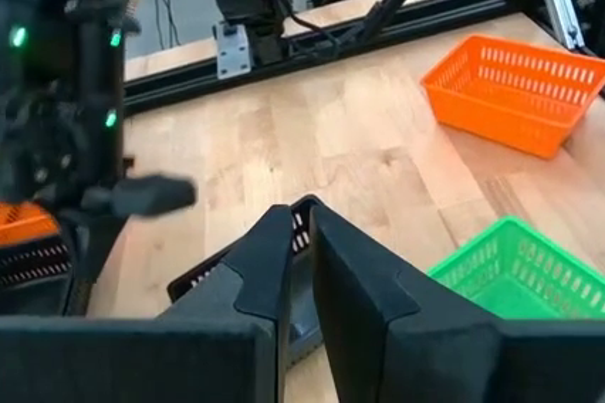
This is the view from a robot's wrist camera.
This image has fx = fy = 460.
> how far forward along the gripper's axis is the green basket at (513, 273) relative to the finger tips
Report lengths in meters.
Around 0.218m.
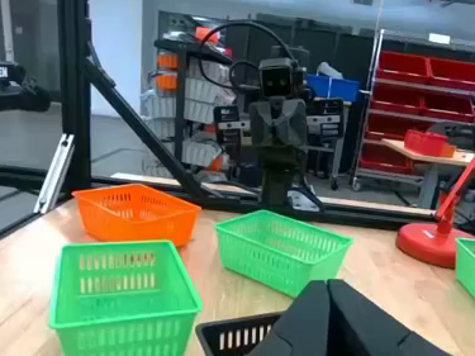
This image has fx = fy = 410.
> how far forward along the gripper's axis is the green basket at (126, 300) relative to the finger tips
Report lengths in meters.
Around 0.273m.
